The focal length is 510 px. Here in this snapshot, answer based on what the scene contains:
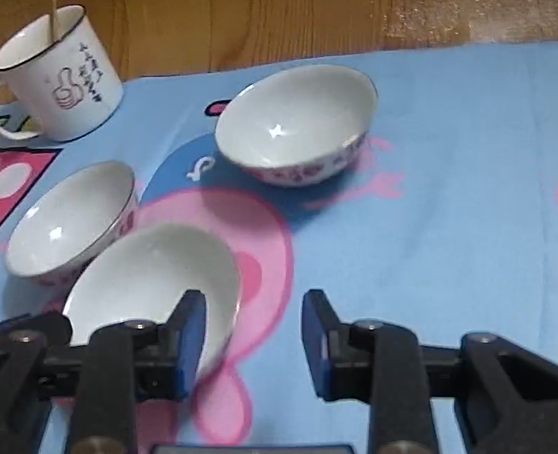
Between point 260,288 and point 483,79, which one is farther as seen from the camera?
point 483,79

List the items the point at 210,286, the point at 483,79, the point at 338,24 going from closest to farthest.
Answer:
1. the point at 210,286
2. the point at 483,79
3. the point at 338,24

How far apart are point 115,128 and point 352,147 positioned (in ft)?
0.733

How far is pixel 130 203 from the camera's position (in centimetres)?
26.7

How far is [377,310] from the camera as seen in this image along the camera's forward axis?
234 mm

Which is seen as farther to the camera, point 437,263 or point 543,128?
point 543,128

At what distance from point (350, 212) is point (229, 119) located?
0.089 metres

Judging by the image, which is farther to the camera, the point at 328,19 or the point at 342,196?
the point at 328,19

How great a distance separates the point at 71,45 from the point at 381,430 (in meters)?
0.375

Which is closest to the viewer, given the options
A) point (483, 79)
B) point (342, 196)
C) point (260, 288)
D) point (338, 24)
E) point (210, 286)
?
point (210, 286)

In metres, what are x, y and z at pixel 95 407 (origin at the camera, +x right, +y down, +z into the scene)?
(-0.026, 0.026, 0.068)

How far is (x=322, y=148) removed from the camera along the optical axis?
29.5 centimetres

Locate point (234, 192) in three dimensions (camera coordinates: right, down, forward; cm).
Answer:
(-2.6, -2.0, 30.8)

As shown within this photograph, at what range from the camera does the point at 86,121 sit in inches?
15.65

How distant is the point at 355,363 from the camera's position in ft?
0.322

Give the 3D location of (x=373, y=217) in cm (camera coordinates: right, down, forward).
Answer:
(4.9, -0.4, 26.8)

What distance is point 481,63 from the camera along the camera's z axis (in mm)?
317

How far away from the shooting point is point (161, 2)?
1.391ft

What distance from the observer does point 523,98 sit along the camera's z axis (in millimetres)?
285

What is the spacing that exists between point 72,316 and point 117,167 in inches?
3.88

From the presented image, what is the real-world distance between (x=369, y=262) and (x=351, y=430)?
0.275ft

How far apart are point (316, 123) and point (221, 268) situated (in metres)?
0.116

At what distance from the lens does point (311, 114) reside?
11.97 inches
